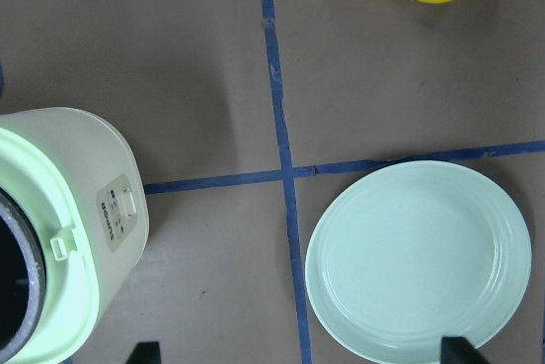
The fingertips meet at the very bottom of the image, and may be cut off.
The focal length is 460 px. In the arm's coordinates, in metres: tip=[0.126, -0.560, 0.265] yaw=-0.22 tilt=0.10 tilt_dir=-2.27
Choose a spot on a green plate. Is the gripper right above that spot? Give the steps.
Green plate: pixel (418, 259)
Where the gripper would land: (291, 193)
Error right in the picture ≈ 0.118 m
Error up in the picture ≈ -0.064 m
Picture right, in the arm's axes = (cos(yaw), sin(yaw)) = (cos(-0.22), sin(-0.22)) = (0.976, -0.218)
Picture up, in the arm's axes = (-sin(yaw), cos(yaw)) = (0.218, 0.976)
Move = error right × picture right + error up × picture up = 0.118 × (0.976, -0.218) + (-0.064) × (0.218, 0.976) = (0.101, -0.088) m
Goal = tip + move = (0.126, -0.560) + (0.101, -0.088) = (0.227, -0.648) m
Length of the move = √(0.101² + (-0.088)²) = 0.134 m
Lined up (within 0.02 m)? 0.134 ≥ 0.02, so no
